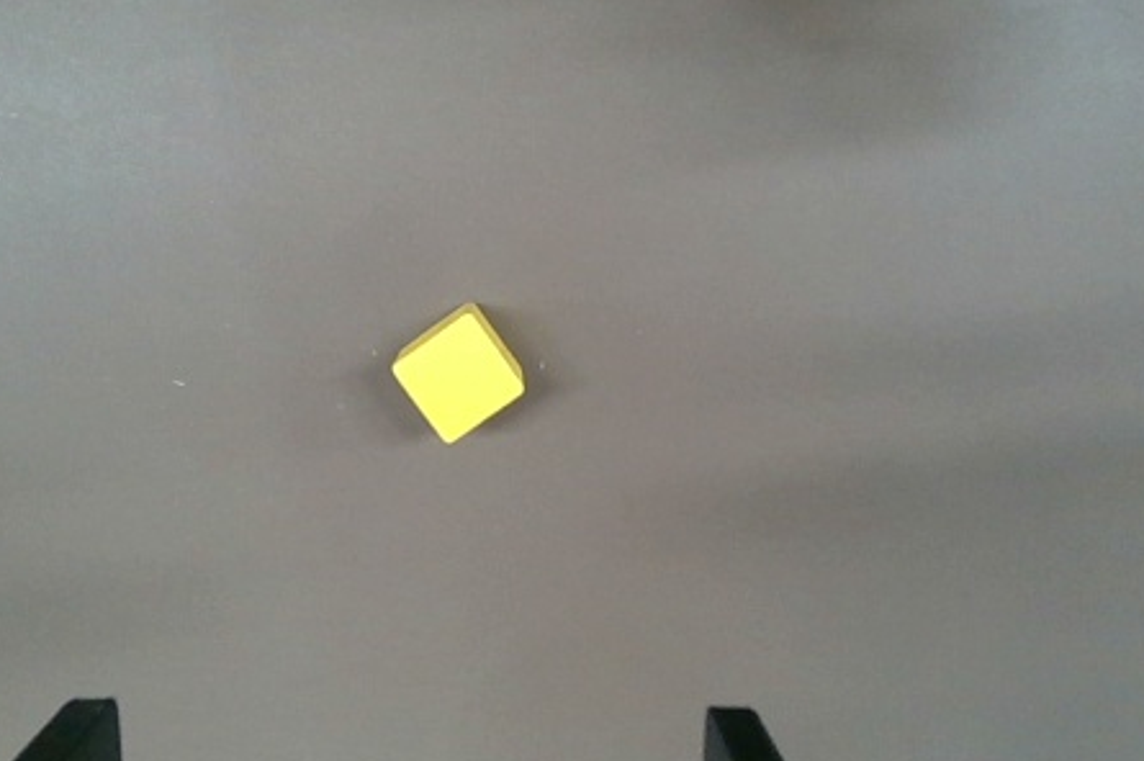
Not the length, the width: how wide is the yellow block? 5.2 cm
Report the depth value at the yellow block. 49.0 cm
